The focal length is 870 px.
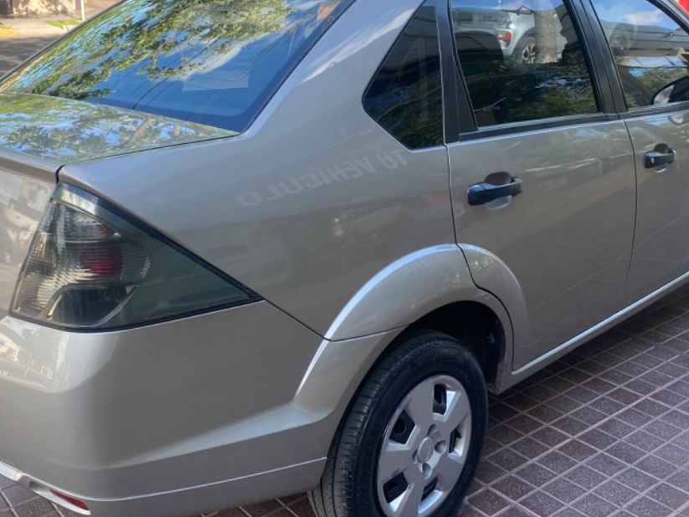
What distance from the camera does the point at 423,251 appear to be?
248 cm

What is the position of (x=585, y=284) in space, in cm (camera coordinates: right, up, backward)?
(90, -9, -327)

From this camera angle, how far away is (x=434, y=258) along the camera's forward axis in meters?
2.51

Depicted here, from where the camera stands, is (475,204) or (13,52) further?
(13,52)

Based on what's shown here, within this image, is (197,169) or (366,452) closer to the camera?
(197,169)

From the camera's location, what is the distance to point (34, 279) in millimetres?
1967

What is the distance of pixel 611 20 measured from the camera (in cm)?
339

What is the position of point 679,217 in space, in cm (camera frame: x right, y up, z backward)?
(142, 18, -373)

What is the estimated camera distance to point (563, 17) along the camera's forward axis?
10.4 feet

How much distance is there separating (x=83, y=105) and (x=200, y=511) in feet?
3.93

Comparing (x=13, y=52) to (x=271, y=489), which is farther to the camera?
(x=13, y=52)

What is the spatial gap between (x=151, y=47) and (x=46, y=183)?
3.24 ft

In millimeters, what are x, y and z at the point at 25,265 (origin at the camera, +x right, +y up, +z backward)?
(-736, -16, -1978)

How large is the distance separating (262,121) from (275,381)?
2.15 ft

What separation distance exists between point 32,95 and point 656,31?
8.29 ft

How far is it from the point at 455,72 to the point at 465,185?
0.36m

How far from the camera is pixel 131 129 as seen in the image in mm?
2211

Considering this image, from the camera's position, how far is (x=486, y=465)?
10.5 ft

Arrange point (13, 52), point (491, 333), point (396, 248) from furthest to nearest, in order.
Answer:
1. point (13, 52)
2. point (491, 333)
3. point (396, 248)

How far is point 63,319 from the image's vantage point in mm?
1929

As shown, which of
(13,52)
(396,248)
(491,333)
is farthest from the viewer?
(13,52)

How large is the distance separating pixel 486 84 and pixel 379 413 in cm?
111

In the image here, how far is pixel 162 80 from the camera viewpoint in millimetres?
2561
